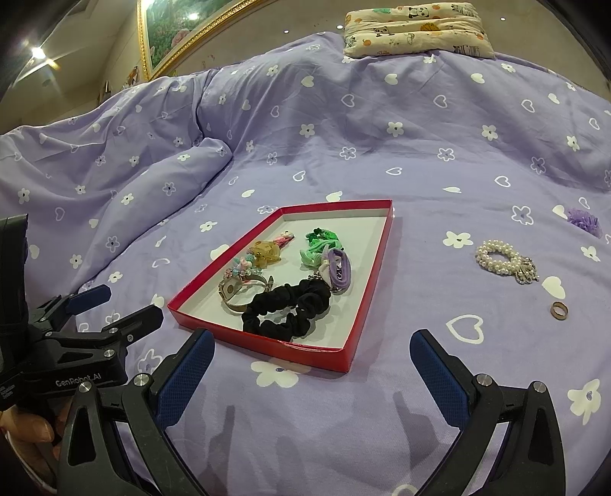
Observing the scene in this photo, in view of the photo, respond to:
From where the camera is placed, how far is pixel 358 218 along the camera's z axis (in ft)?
1.272

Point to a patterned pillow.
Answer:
[416,28]

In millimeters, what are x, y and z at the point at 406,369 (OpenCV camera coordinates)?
(68, 76, 144)

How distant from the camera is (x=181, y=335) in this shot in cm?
21.4

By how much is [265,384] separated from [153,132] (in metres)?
1.006

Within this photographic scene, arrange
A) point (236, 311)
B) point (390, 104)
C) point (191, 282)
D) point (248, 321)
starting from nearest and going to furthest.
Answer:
point (248, 321), point (236, 311), point (191, 282), point (390, 104)

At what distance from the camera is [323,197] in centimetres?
49.8

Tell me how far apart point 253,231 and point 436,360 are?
34.6 centimetres

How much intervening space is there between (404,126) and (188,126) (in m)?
0.851

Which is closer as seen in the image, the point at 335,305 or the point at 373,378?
the point at 373,378

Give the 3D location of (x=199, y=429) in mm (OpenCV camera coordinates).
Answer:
(-78, 117, 120)

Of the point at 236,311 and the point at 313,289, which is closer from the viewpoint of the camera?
the point at 313,289

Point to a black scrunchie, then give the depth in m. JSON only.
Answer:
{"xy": [286, 307], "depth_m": 0.219}

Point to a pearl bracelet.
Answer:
[503, 261]

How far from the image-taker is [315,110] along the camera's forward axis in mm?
553

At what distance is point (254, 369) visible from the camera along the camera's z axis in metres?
0.162

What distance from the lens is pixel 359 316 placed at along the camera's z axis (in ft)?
0.558

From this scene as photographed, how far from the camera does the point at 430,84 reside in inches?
16.34

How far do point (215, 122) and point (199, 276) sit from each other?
77.2 cm

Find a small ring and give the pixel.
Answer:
(559, 310)

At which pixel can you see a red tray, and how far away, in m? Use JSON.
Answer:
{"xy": [362, 303], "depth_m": 0.180}

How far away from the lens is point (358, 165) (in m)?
0.524
